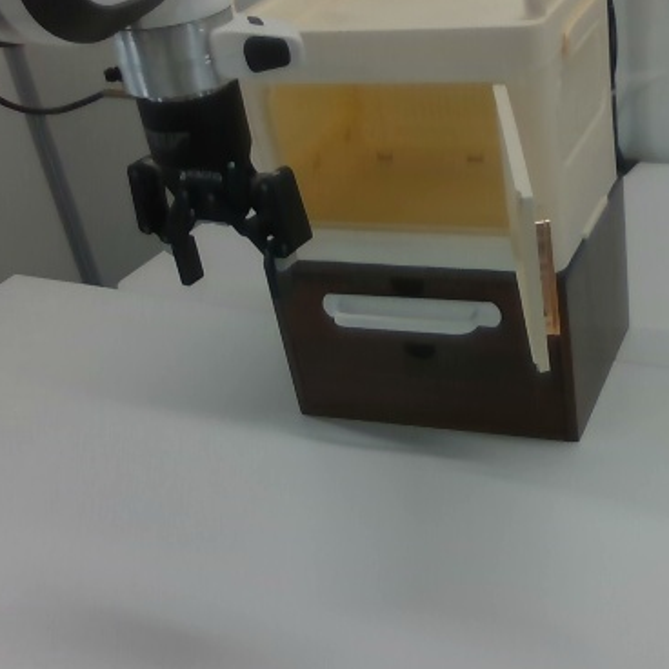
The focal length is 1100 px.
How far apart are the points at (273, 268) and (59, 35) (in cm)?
23.9
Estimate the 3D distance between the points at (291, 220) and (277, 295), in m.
0.061
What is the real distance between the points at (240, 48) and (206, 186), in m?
0.112
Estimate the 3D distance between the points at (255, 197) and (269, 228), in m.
0.026
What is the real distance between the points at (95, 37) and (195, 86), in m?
0.090
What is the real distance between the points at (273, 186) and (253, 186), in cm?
2.4
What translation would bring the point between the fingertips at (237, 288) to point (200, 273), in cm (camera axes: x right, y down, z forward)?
-3.5, -1.4, 2.3
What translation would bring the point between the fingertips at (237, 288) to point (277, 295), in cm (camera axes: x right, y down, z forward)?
3.8, 0.9, -3.2
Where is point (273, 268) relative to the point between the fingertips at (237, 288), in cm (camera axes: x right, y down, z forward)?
3.6, -1.1, -4.3
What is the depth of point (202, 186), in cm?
83.7
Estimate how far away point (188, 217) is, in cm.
87.5
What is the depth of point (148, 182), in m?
0.867
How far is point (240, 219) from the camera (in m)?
0.830
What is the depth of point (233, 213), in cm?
82.9
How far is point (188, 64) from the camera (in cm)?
75.8
